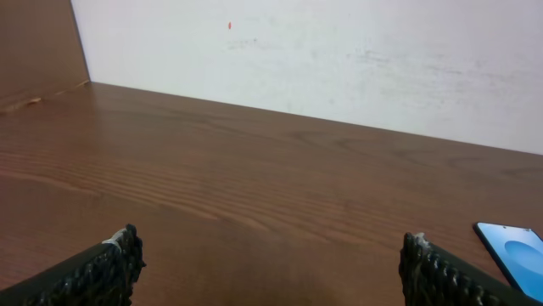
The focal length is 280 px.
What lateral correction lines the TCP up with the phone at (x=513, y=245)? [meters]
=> right: 0.291 m
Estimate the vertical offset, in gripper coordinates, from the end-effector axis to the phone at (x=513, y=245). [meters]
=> down: 0.173 m
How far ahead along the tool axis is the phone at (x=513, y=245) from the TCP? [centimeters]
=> 17.8 cm
